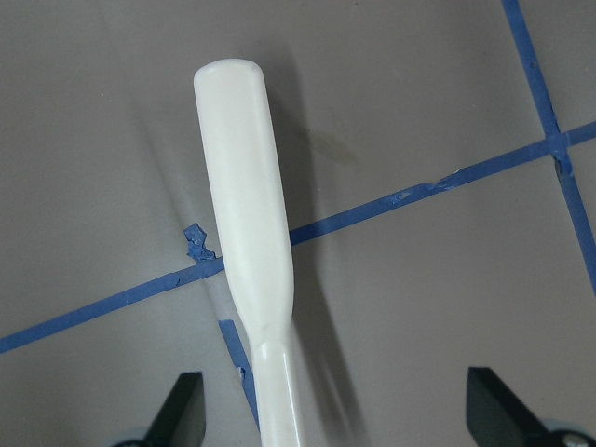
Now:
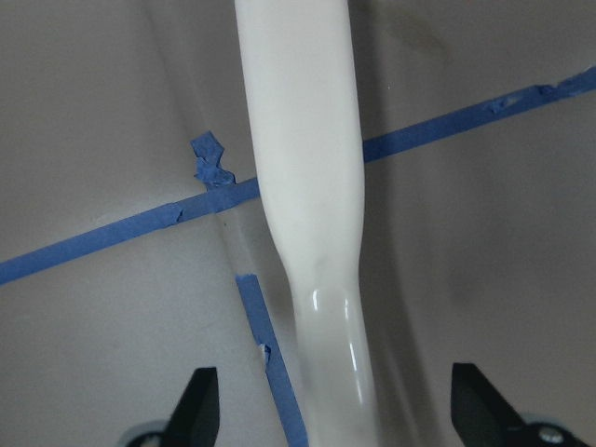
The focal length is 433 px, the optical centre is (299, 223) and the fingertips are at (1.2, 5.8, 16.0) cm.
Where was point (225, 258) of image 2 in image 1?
[211, 309]
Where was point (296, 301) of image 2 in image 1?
[251, 350]
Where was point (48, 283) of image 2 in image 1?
[90, 330]
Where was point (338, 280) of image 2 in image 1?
[277, 338]
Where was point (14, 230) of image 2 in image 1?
[63, 295]
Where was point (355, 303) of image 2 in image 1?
[289, 353]
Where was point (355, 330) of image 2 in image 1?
[289, 372]
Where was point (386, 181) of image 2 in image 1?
[318, 253]
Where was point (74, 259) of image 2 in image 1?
[106, 313]
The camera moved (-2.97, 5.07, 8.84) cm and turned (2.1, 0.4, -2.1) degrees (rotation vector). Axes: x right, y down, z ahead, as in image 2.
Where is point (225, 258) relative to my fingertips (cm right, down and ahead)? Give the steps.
Same point in image 1: (211, 309)
Lens distortion: small
With the camera's turn undone = (211, 309) rotated by (-2.1, -0.4, 2.1) degrees = (204, 322)
Shift in y = 322 - 258 = 64 px
Pixels from centre = 322 - 223 = 99 px
Depth = (focal length * move down - pixels from centre * move ahead) / shift = (433 * 5.07 - 99 * 8.84) / 64 = (2195.31 - 875.16) / 64 = 1320.15 / 64 = 20.6 cm
Right of the camera = (x - centre x) * depth / focal length = (225 - 299) * 20.6 / 433 = -3.5 cm
Down from the camera = (y - centre y) * depth / focal length = (258 - 223) * 20.6 / 433 = 1.7 cm
Offset = (right, down, depth) - fingertips = (-3.5, 1.7, 20.6) - (1.2, 5.8, 16.0) = (-4.7, -4.1, 4.6) cm
Would the fingertips close on that exact spot? no
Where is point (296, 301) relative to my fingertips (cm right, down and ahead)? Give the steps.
Same point in image 1: (251, 350)
Lens distortion: small
With the camera's turn undone = (251, 350) rotated by (-2.1, -0.4, 2.1) degrees = (242, 366)
Shift in y = 366 - 301 = 65 px
Pixels from centre = 366 - 223 = 143 px
Depth = (focal length * move down - pixels from centre * move ahead) / shift = (433 * 5.07 - 143 * 8.84) / 65 = (2195.31 - 1264.12) / 65 = 931.19 / 65 = 14.3 cm
Right of the camera = (x - centre x) * depth / focal length = (296 - 299) * 14.3 / 433 = -0.1 cm
Down from the camera = (y - centre y) * depth / focal length = (301 - 223) * 14.3 / 433 = 2.6 cm
Offset = (right, down, depth) - fingertips = (-0.1, 2.6, 14.3) - (1.2, 5.8, 16.0) = (-1.3, -3.2, -1.7) cm
Would the fingertips close on that exact spot? no
